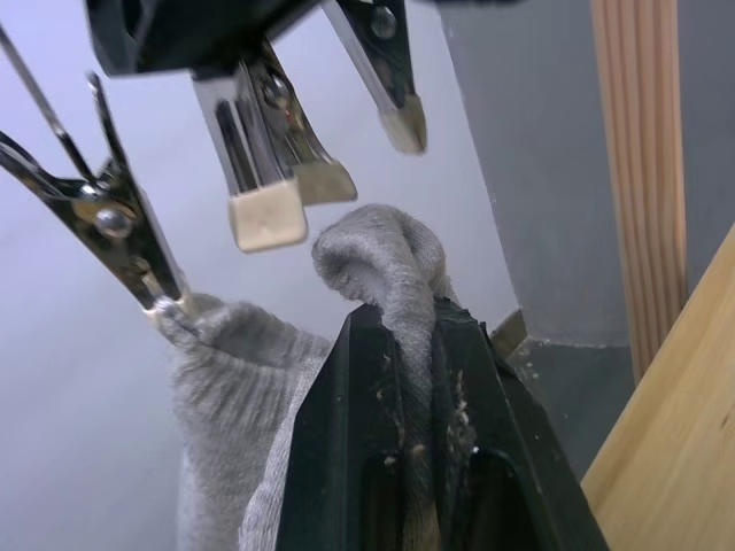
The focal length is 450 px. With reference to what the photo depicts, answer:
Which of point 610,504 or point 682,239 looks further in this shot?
point 682,239

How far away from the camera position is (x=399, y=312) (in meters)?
0.080

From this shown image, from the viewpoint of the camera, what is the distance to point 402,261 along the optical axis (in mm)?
88

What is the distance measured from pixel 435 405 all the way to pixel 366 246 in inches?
1.43

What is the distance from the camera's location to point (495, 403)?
2.49 inches

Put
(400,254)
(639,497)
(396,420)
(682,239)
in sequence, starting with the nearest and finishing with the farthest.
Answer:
(396,420) < (400,254) < (639,497) < (682,239)

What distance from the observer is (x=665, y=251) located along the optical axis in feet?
1.166

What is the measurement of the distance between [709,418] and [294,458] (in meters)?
0.268

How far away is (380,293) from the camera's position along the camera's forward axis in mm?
88

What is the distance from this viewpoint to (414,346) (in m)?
0.075

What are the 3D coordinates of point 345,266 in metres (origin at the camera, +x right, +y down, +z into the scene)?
(-0.005, -0.003, 0.099)

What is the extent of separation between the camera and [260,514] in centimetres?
8.8

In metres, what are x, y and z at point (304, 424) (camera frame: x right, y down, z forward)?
(-0.009, 0.021, 0.064)

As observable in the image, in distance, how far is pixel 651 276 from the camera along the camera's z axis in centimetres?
37.1

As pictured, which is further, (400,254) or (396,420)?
(400,254)

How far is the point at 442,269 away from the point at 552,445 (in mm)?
45
